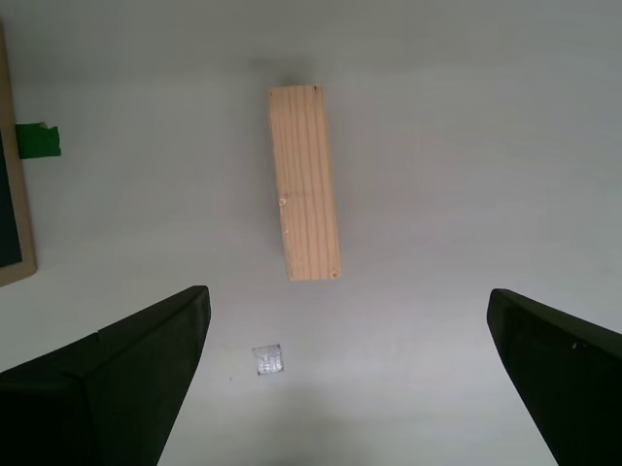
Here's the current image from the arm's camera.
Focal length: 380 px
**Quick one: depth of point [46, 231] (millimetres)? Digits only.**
302

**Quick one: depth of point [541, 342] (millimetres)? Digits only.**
85

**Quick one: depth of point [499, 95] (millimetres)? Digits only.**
304

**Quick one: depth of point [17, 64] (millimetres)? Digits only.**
282

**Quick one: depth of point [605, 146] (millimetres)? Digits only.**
312

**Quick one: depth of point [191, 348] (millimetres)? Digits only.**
94

